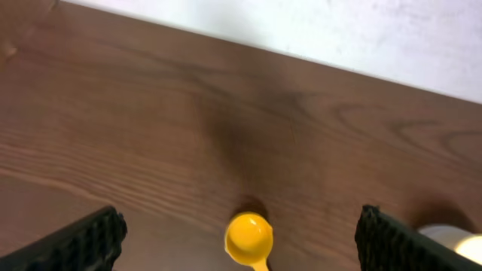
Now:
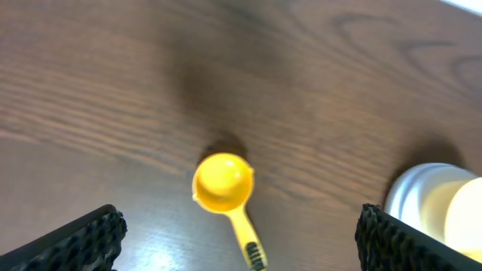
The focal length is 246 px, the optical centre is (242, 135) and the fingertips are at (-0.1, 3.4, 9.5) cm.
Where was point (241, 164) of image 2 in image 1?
[262, 222]
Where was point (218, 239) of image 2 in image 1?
out of view
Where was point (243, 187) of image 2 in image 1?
[265, 243]
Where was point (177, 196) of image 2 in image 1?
[212, 250]
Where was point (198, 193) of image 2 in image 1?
[229, 246]
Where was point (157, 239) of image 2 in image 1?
out of view
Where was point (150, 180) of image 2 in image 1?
[190, 235]
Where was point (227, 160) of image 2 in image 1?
[251, 219]
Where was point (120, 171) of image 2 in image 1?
[168, 227]
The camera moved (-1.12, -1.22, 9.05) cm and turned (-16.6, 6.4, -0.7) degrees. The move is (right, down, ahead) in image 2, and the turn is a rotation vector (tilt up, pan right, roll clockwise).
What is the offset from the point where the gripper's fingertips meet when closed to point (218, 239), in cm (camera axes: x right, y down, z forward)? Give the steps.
Match in image 1: out of view, so can't triangulate
Depth ≈ 28.7 cm
Right of the camera = (x - centre x) × depth / focal length = (218 - 242) × 28.7 / 246 = -2.8 cm
Down from the camera = (y - centre y) × depth / focal length = (239 - 135) × 28.7 / 246 = 12.1 cm
Offset = (right, down, depth) - fingertips = (-2.8, 12.1, 28.7) - (-0.1, 3.4, 9.5) = (-2.7, 8.7, 19.2) cm
Between the fingers? no
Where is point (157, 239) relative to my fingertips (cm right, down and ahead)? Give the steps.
Match in image 1: out of view, so can't triangulate
Depth ≈ 27.5 cm
Right of the camera = (x - centre x) × depth / focal length = (157 - 242) × 27.5 / 246 = -9.5 cm
Down from the camera = (y - centre y) × depth / focal length = (239 - 135) × 27.5 / 246 = 11.6 cm
Offset = (right, down, depth) - fingertips = (-9.5, 11.6, 27.5) - (-0.1, 3.4, 9.5) = (-9.4, 8.2, 18.0) cm
Between the fingers? no
